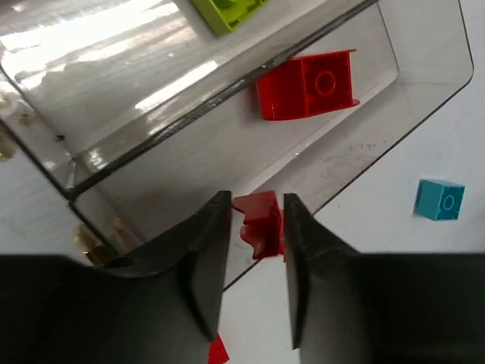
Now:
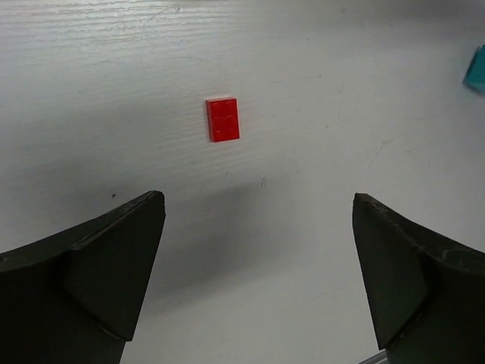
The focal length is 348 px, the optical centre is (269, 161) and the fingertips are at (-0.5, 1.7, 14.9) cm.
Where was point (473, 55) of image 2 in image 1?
[418, 187]
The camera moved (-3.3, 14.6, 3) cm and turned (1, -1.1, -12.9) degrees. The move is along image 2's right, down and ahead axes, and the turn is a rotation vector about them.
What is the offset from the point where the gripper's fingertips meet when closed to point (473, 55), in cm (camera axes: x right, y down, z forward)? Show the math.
Match in image 1: (418, 187)
Lens distortion: small
With the camera's turn undone = (418, 187) rotated by (-1, 1.1, 12.9) degrees = (416, 227)
Parallax in y = 227 − 55 = 172 px
Pixels from centre = 227 − 161 = 66 px
Depth = (focal length × move down − pixels from centre × move ahead) / parallax = (348 × 14.6 − 66 × 3) / 172 = (5080.8 − 198) / 172 = 4882.8 / 172 = 28.4 cm
Right of the camera ≈ 16.9 cm
Down from the camera ≈ -8.8 cm
From the fingertips = (right, down, depth) − fingertips = (16.9, -8.8, 28.4) − (-0.5, 1.7, 14.9) = (17.4, -10.5, 13.5) cm
Between the fingers? no
